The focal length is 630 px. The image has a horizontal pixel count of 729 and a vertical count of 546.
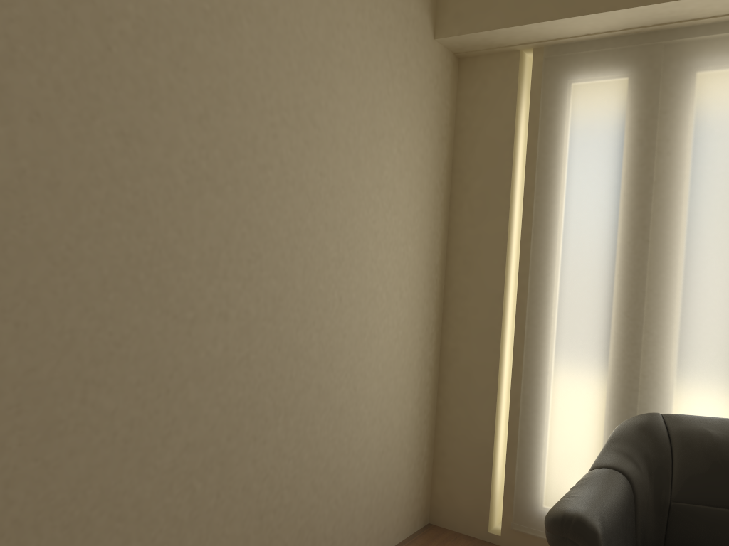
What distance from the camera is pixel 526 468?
127 inches

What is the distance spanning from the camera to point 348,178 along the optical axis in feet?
8.81

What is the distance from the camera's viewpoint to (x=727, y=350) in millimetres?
2734

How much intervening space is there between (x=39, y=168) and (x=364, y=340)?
5.35 ft

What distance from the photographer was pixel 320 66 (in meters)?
2.48

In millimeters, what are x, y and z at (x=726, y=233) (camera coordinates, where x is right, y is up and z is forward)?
(1574, 172, 2744)

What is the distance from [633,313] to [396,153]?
1.34 m

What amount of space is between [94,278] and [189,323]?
0.37 metres

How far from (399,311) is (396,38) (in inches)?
51.1

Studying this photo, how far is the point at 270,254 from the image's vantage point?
90.8 inches

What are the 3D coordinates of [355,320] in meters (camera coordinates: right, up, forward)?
(-0.04, -0.21, 2.80)

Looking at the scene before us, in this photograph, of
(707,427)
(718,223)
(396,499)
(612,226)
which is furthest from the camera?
(396,499)

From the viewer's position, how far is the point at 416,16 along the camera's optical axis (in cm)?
308

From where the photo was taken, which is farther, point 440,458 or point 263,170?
point 440,458

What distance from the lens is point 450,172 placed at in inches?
137

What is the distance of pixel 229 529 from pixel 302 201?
1223 mm

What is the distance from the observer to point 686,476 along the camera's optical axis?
96.5 inches

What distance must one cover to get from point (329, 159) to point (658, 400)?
184cm

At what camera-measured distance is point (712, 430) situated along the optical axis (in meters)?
2.50

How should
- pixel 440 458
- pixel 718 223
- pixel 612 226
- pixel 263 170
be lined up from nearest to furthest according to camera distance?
pixel 263 170 < pixel 718 223 < pixel 612 226 < pixel 440 458

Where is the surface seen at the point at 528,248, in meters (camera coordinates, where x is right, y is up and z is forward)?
(0.84, 0.13, 3.25)

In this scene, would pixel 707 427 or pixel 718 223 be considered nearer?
pixel 707 427

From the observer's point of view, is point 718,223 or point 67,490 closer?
point 67,490
